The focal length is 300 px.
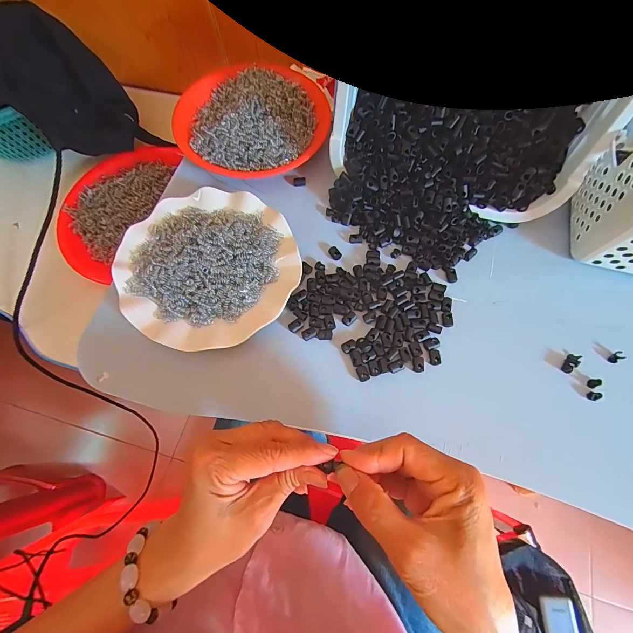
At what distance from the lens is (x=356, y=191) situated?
0.345 meters

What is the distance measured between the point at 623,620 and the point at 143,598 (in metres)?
1.854

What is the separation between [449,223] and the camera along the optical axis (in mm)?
339

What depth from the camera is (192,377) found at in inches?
11.66

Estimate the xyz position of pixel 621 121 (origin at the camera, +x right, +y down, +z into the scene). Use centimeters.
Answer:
(25.6, -16.3, 25.3)

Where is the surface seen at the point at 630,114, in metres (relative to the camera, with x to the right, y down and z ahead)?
(0.259, -0.167, 0.249)

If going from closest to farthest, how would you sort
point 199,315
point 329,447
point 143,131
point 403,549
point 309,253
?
point 403,549
point 329,447
point 199,315
point 309,253
point 143,131

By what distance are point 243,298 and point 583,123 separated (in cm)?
36.9

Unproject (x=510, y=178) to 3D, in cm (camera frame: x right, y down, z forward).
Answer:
(20.6, -14.6, 32.1)

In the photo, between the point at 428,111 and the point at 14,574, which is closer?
the point at 428,111

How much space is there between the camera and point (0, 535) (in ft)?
2.048

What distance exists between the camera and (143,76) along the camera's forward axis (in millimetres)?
500

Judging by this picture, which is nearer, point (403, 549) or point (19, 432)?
point (403, 549)

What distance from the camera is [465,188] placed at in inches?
13.02

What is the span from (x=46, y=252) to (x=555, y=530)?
1.228m

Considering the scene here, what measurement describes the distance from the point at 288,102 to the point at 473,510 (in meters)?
0.448

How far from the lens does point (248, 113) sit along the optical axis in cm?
37.1

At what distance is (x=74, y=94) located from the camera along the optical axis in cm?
42.0

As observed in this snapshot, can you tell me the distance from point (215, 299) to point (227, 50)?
0.397m

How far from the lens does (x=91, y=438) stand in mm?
1356

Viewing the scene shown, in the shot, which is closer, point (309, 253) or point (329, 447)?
point (329, 447)

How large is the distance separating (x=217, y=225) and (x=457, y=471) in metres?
0.307

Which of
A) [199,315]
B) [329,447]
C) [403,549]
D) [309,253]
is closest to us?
[403,549]
